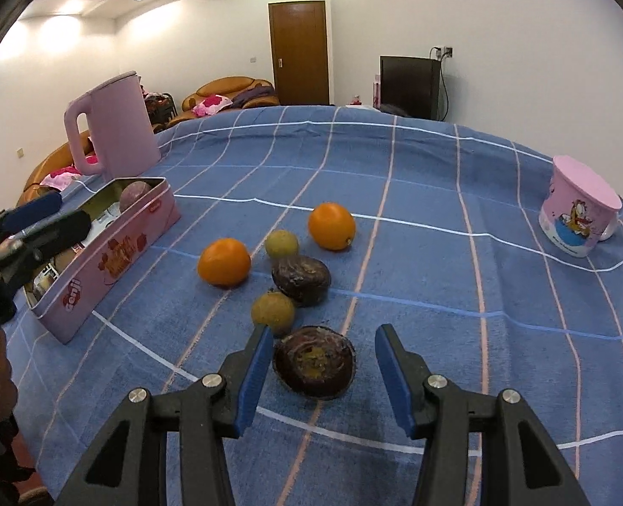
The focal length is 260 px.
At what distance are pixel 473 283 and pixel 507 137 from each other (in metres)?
1.20

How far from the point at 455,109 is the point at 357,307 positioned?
5.207ft

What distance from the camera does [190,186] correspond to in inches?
12.97

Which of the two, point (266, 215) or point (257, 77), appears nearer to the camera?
point (266, 215)

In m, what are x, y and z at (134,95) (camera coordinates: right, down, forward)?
(-0.344, -0.305, 0.349)

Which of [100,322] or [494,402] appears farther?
[100,322]

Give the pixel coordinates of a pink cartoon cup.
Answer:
[579, 208]

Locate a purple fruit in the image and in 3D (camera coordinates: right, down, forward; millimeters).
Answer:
[134, 193], at (-199, -68, 241)

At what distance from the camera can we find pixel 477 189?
0.899ft

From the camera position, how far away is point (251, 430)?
0.11 metres

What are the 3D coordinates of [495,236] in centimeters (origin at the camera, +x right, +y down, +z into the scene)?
(17.6, -1.7, 20.6)

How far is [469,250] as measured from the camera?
194 millimetres

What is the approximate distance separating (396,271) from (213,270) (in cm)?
13.2

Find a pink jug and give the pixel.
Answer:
(115,123)

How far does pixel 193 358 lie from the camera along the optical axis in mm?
143

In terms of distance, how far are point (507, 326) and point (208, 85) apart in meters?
4.29

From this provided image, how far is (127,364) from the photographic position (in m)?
0.14

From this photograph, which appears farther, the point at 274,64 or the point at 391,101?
the point at 274,64

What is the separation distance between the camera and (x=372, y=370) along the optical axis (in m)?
0.13

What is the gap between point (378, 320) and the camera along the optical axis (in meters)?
0.15

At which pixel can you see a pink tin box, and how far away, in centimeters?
[107,264], 18.9 centimeters
